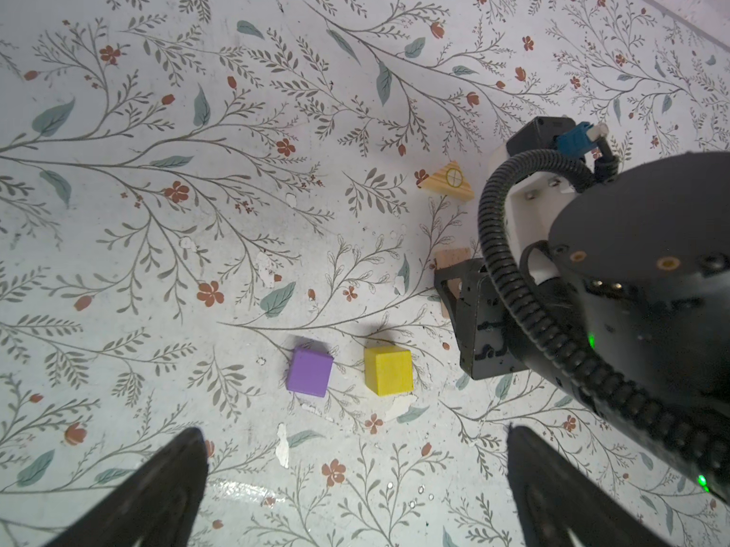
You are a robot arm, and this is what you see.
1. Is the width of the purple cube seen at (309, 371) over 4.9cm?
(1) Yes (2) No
(2)
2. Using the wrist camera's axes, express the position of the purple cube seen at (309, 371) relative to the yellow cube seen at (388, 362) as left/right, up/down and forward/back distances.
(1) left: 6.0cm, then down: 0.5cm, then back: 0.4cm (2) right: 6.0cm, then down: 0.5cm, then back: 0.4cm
(1)
